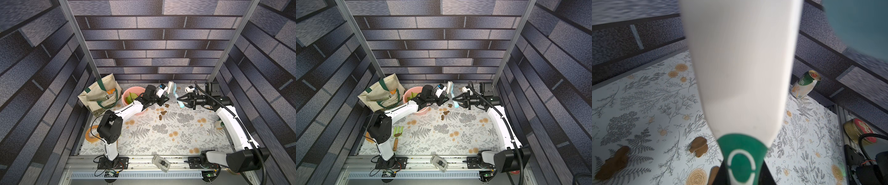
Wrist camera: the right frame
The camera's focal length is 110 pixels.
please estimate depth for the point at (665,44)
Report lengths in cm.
about 41.1 centimeters
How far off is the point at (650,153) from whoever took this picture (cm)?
about 23.4 centimeters
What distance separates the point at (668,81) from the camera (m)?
about 0.345 meters
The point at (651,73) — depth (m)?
about 0.344 meters
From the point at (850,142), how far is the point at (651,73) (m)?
about 0.767 meters
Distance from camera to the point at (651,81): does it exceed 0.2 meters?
yes
